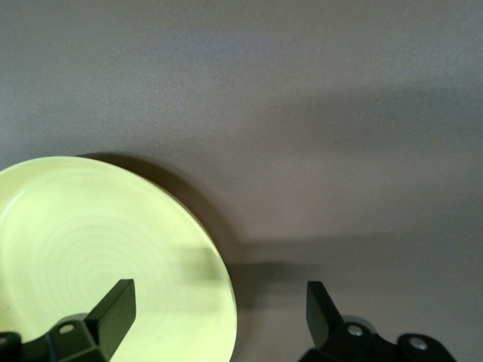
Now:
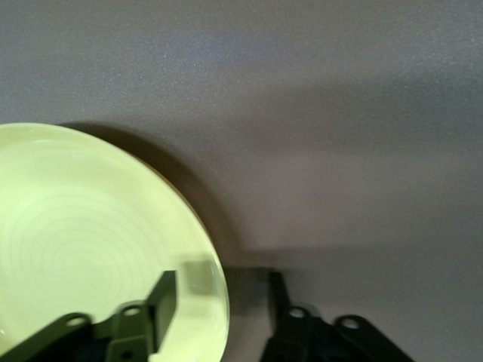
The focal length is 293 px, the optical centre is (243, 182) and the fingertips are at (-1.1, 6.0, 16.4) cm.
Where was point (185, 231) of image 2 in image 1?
[189, 235]
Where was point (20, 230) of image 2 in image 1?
[47, 249]
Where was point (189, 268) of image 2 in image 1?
[194, 267]
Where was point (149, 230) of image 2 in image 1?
[158, 236]
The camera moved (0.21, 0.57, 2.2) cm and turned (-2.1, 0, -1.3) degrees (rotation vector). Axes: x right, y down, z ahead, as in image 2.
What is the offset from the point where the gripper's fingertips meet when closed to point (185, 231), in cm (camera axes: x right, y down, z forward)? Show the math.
Match in image 1: (189, 235)
Lens distortion: small
Without the rotation = (189, 235) rotated by (2.1, 0, 1.3) degrees = (188, 223)
Disparity in y = 223 - 231 = -8 px, too small to triangulate
Depth ~ 14.6 cm
Right of the camera = (x - centre x) * depth / focal length = (185 - 243) * 14.6 / 293 = -2.9 cm
Down from the camera = (y - centre y) * depth / focal length = (231 - 182) * 14.6 / 293 = 2.4 cm
Offset = (right, down, depth) - fingertips = (-2.9, 2.4, 14.6) - (-1.1, 6.0, 16.4) = (-1.8, -3.6, -1.8) cm
Between the fingers? no
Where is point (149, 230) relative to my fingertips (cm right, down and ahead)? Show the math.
Match in image 1: (158, 236)
Lens distortion: small
Without the rotation = (158, 236) rotated by (2.1, 0, 1.3) degrees = (157, 223)
Disparity in x = 157 - 149 = 8 px, too small to triangulate
Depth ~ 15.2 cm
Right of the camera = (x - centre x) * depth / focal length = (149 - 243) * 15.2 / 293 = -4.9 cm
Down from the camera = (y - centre y) * depth / focal length = (230 - 182) * 15.2 / 293 = 2.5 cm
Offset = (right, down, depth) - fingertips = (-4.9, 2.5, 15.2) - (-1.1, 6.0, 16.4) = (-3.8, -3.5, -1.2) cm
Between the fingers? no
